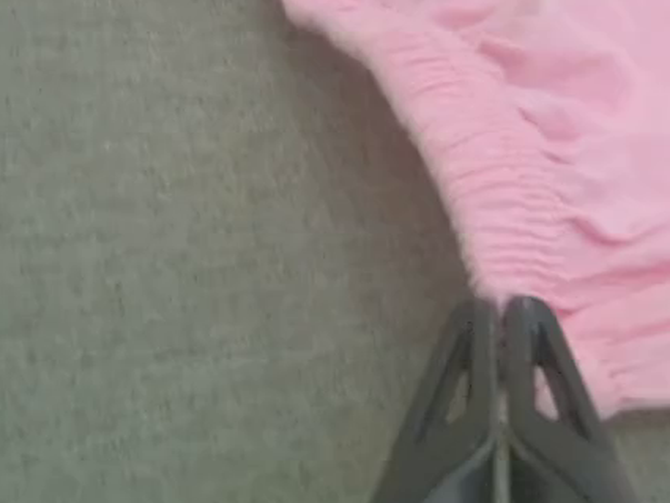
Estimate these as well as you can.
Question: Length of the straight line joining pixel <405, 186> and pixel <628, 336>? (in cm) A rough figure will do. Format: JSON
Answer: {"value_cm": 6}

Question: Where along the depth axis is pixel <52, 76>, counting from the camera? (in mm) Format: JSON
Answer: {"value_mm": 177}

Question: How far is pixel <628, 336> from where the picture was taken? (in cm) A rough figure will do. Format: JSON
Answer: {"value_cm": 15}

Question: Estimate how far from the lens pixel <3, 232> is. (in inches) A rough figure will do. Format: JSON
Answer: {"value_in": 6}

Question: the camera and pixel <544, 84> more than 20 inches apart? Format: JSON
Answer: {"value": false}

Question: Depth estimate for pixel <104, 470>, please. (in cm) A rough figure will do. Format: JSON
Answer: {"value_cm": 14}

